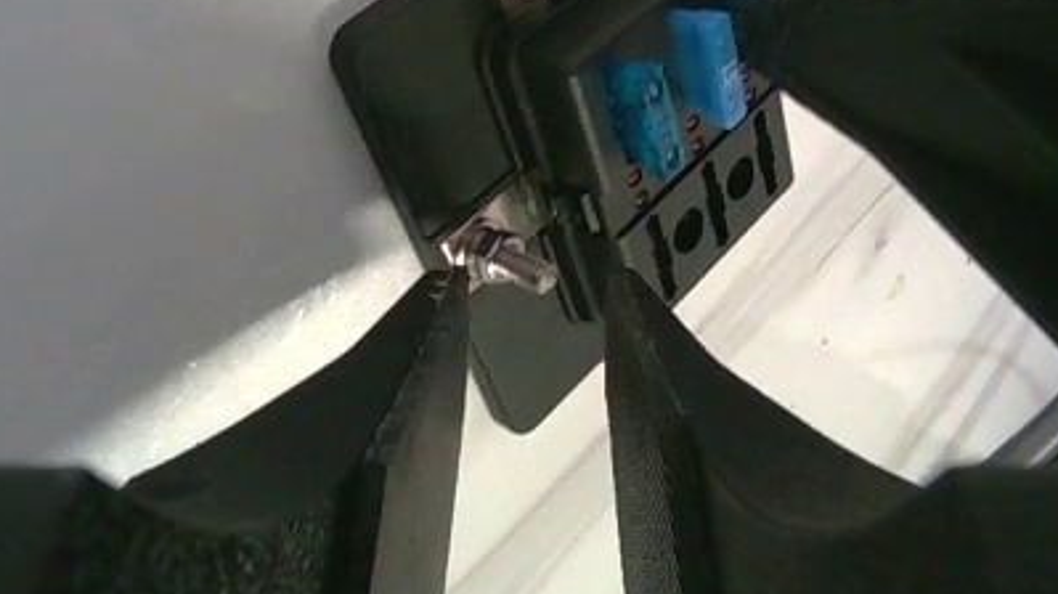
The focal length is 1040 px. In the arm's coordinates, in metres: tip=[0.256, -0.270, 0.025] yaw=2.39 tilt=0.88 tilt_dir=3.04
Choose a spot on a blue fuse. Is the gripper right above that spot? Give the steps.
Blue fuse: pixel (704, 33)
Going straight down, the gripper lands at: (429, 246)
Error right in the image ≈ 0.036 m
Error up in the image ≈ 0.031 m
Image right, in the arm's axes = (cos(yaw), sin(yaw)) = (cos(2.39), sin(2.39)) = (-0.731, 0.683)
Image up, in the arm's axes = (-sin(yaw), cos(yaw)) = (-0.683, -0.731)
Move = error right * image right + error up * image up = 0.036 * (-0.731, 0.683) + 0.031 * (-0.683, -0.731) = (-0.047, 0.002) m
New position = tip + move = (0.256, -0.270) + (-0.047, 0.002) = (0.209, -0.268) m
Length of the move = sqrt((-0.047)^2 + 0.002^2) = 0.047 m
Lined up (within 0.02 m)? 0.047 >= 0.02, so no
